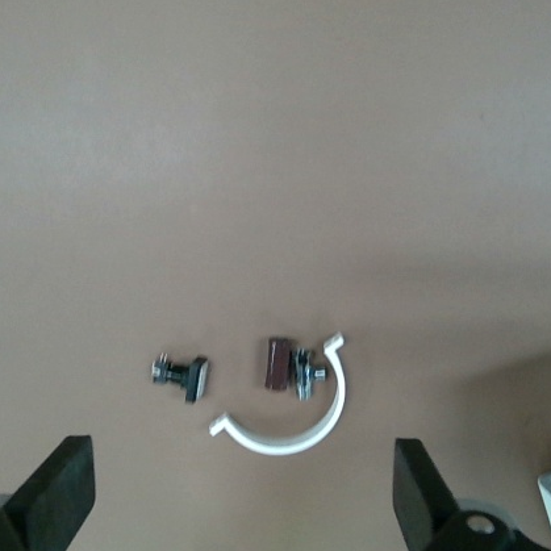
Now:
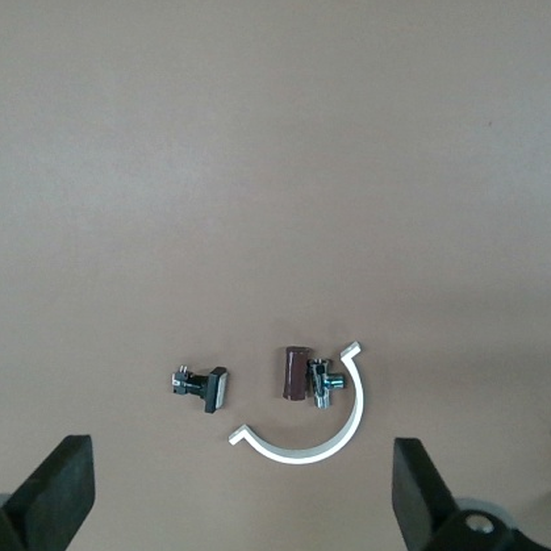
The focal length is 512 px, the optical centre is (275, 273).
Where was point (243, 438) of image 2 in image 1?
[224, 428]
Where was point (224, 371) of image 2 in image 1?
[205, 360]
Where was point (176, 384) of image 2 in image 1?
[157, 373]
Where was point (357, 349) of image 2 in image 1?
[340, 341]
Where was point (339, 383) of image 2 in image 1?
[322, 374]
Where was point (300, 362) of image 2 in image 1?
[283, 353]
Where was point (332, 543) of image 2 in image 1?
[309, 529]
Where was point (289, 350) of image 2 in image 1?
[272, 340]
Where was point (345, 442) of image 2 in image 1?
[326, 432]
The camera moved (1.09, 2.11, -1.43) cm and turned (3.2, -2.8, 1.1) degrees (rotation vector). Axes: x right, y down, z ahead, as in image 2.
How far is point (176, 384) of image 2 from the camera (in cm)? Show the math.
Same point in image 1: (157, 373)
Lens distortion: small
Corrected for the turn = (157, 373) rotated by (-3.2, 2.8, -1.1) degrees = (184, 404)
Disparity in y = 404 - 384 = 20 px
Pixels from centre = 404 - 273 = 131 px
Depth = (focal length · move down - pixels from centre · move ahead) / disparity = (512 · 2.11 - 131 · (-1.43)) / 20 = (1080.32 - (-187.33)) / 20 = 1267.65 / 20 = 63.4 cm
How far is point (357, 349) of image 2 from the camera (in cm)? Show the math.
Same point in image 1: (340, 341)
Lens distortion: small
Corrected for the turn = (340, 341) rotated by (-3.2, 2.8, -1.1) degrees = (368, 369)
Disparity in y = 369 - 349 = 20 px
Pixels from centre = 369 - 273 = 96 px
Depth = (focal length · move down - pixels from centre · move ahead) / disparity = (512 · 2.11 - 96 · (-1.43)) / 20 = (1080.32 - (-137.28)) / 20 = 1217.6 / 20 = 60.9 cm
